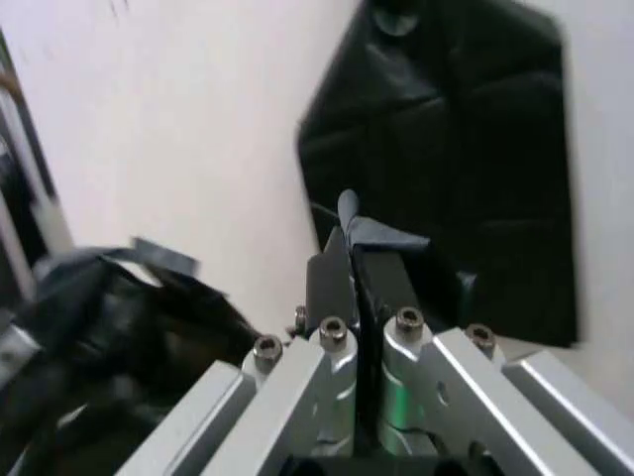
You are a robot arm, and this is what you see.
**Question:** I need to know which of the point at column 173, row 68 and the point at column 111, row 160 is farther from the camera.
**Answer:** point at column 111, row 160

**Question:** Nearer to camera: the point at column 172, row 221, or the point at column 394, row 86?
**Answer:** point at column 394, row 86

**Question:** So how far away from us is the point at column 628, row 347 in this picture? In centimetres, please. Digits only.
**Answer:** 38.4

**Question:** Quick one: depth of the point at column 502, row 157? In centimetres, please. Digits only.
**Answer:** 34.8

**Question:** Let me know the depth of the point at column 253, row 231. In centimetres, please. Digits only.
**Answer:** 53.7

